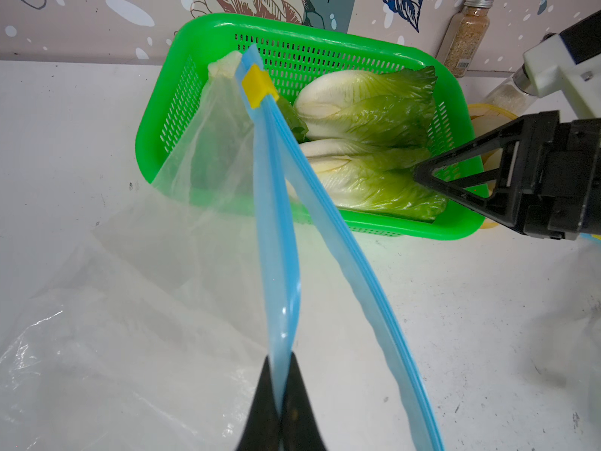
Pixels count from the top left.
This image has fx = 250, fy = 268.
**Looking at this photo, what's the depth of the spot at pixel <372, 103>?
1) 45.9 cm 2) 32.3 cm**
2)

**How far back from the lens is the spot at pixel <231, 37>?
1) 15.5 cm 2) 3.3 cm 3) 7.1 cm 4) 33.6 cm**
4)

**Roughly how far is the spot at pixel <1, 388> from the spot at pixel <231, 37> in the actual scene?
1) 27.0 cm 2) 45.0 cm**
2)

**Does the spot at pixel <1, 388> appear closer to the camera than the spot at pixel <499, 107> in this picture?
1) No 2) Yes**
2)

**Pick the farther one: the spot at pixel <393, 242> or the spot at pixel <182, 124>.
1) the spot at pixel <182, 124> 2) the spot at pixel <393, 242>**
2)

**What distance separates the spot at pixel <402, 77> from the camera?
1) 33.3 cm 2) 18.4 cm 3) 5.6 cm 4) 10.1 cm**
1)

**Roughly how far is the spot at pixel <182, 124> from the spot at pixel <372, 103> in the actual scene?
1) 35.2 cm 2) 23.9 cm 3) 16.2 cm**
2)

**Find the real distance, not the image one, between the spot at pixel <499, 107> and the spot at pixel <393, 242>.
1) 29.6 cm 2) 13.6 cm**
1)

